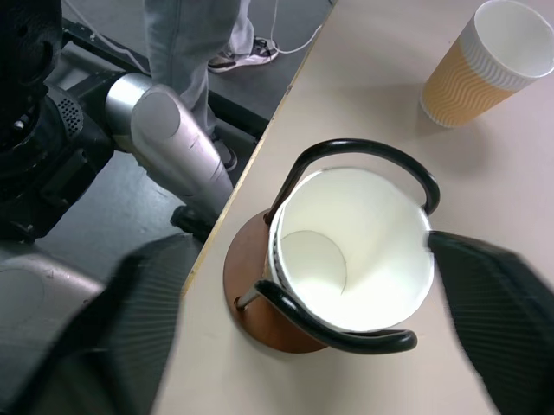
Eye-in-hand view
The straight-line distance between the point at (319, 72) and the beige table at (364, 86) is 4.5 cm.
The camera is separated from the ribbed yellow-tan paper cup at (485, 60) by 24.7 cm.
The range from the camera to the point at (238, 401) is 21.8 cm.
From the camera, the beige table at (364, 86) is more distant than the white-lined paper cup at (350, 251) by 8.4 cm.
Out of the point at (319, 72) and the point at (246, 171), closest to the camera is the point at (246, 171).
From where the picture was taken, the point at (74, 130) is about 36.2 cm away.
